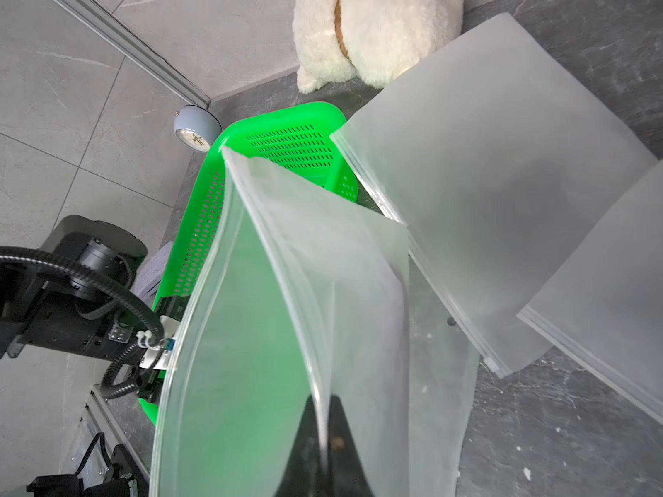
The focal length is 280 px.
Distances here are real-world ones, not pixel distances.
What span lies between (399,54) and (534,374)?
0.987 ft

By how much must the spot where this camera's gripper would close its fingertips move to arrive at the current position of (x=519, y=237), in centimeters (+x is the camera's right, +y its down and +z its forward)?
(14.8, -5.9, 12.5)

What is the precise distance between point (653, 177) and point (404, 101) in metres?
0.17

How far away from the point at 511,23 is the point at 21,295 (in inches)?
17.27

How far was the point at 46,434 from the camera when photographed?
604 millimetres

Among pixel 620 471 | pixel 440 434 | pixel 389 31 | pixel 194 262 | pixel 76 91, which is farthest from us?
pixel 76 91

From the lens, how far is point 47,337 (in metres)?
0.24

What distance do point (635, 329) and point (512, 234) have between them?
88mm

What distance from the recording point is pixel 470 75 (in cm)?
23.3

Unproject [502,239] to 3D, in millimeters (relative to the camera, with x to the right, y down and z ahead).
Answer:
(137, -7, 225)

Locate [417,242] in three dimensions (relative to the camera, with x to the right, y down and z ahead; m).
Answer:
(0.074, -0.005, 0.242)

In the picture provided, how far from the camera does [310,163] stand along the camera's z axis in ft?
1.29

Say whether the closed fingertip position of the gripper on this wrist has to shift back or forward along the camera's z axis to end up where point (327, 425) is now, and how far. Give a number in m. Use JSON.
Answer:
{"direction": "back", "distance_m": 0.019}

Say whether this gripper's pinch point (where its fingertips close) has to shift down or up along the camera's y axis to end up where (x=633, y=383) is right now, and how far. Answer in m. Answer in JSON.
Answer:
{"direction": "down", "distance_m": 0.027}

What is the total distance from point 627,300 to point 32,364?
3.065 feet

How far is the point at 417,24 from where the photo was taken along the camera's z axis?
26.8cm

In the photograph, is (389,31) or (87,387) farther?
(87,387)

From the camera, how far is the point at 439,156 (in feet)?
0.78

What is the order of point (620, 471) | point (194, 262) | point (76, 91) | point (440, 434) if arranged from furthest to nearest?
point (76, 91), point (194, 262), point (440, 434), point (620, 471)

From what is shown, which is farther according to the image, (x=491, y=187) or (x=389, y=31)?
(x=389, y=31)

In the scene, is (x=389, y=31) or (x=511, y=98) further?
(x=389, y=31)

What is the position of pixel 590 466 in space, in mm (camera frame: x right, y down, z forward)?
(177, 139, 193)

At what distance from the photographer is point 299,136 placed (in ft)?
1.16

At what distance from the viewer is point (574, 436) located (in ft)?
0.66

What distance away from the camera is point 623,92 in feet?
0.78

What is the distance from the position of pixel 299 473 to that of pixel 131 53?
2.779ft

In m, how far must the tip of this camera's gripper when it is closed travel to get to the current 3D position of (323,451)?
0.03
